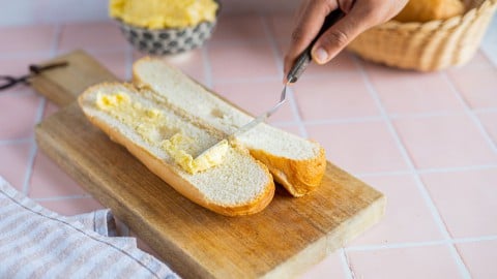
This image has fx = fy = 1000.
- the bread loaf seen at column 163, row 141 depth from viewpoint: 95cm
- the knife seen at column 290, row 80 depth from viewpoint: 94cm
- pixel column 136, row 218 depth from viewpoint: 91cm
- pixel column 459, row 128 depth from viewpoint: 104cm
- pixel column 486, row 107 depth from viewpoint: 108cm
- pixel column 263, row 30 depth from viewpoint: 125cm
